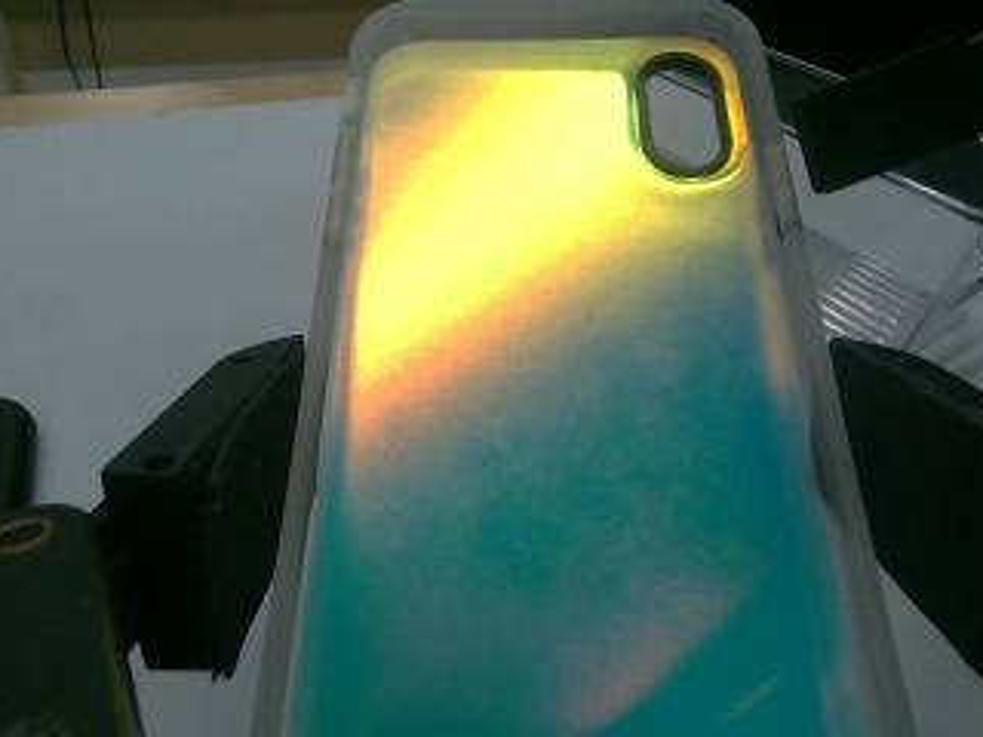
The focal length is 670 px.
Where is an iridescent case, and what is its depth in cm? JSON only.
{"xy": [591, 569], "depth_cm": 8.3}
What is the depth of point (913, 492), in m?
0.082
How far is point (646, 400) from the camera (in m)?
0.090
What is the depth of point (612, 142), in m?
0.104
